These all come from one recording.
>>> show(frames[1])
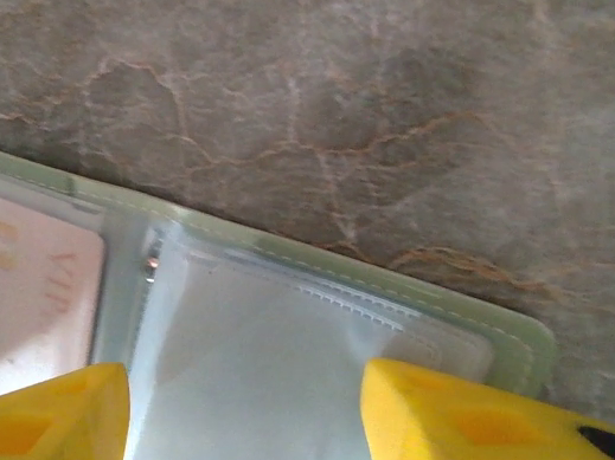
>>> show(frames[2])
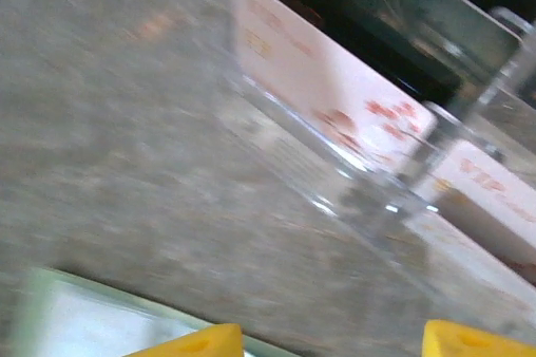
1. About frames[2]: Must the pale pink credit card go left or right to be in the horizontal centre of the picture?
Left
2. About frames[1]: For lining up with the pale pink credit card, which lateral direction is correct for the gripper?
Left
